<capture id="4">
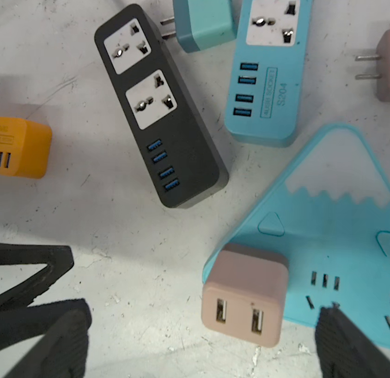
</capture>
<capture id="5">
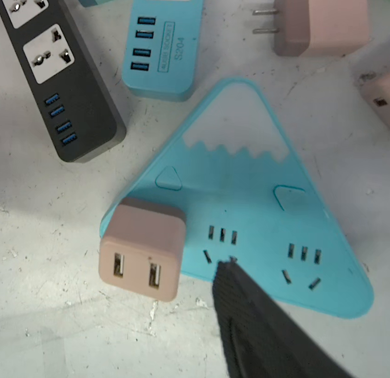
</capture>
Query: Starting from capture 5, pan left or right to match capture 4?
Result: left
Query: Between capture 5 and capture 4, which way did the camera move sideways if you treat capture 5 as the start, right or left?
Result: left
